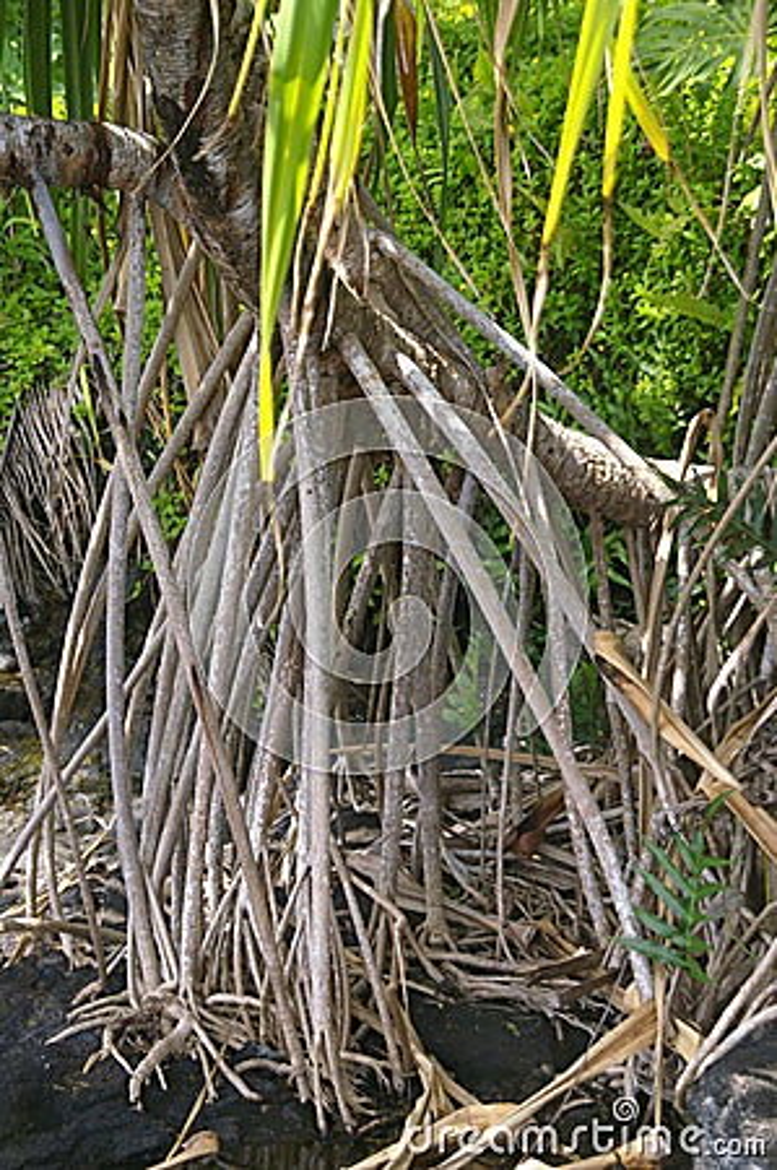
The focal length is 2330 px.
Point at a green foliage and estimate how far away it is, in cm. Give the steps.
Location: (682, 900)
Edges: (671, 968), (713, 802)
Span in pixels = sqrt((713 - 671)**2 + (968 - 802)**2) = 171 px
True span ~ 34.4 cm
Depth = focal length * true span / span in pixels = 2330 * 34.4 / 171 = 468.7 cm
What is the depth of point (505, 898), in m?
6.00
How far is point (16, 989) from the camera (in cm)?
569.8
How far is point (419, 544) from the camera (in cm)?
561.8
